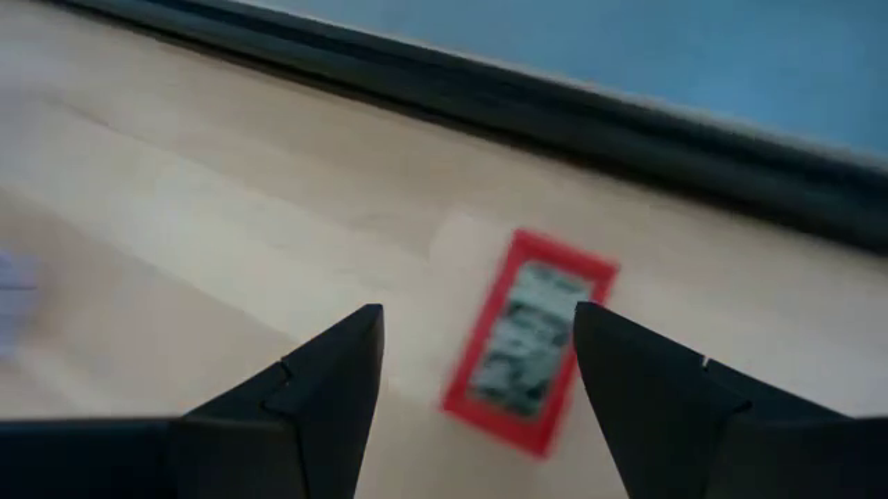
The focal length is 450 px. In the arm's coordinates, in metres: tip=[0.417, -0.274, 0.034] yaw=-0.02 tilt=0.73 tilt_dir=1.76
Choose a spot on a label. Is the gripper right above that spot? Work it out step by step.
Label: pixel (527, 340)
Spot straight below the gripper: (496, 347)
Gap right in the picture ≈ 0.010 m
Gap up in the picture ≈ 0.002 m
Picture right, in the arm's axes = (cos(yaw), sin(yaw)) = (cos(-0.02), sin(-0.02)) = (1.000, -0.020)
Picture up, in the arm's axes = (-sin(yaw), cos(yaw)) = (0.020, 1.000)
Move = gap right × picture right + gap up × picture up = 0.010 × (1.000, -0.020) + 0.002 × (0.020, 1.000) = (0.010, 0.002) m
Goal = tip + move = (0.417, -0.274) + (0.010, 0.002) = (0.427, -0.272) m
Length of the move = √(0.010² + 0.002²) = 0.010 m
Lined up (within 0.02 m)? 0.010 < 0.02, so yes
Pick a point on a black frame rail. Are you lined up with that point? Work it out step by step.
Black frame rail: pixel (583, 118)
Spot straight below the gripper: (496, 347)
Gap right in the picture ≈ 0.034 m
Gap up in the picture ≈ 0.080 m
Picture right, in the arm's axes = (cos(yaw), sin(yaw)) = (cos(-0.02), sin(-0.02)) = (1.000, -0.020)
Picture up, in the arm's axes = (-sin(yaw), cos(yaw)) = (0.020, 1.000)
Move = gap right × picture right + gap up × picture up = 0.034 × (1.000, -0.020) + 0.080 × (0.020, 1.000) = (0.036, 0.079) m
Goal = tip + move = (0.417, -0.274) + (0.036, 0.079) = (0.453, -0.195) m
Length of the move = √(0.036² + 0.079²) = 0.087 m
Lined up (within 0.02 m)? 0.087 ≥ 0.02, so no
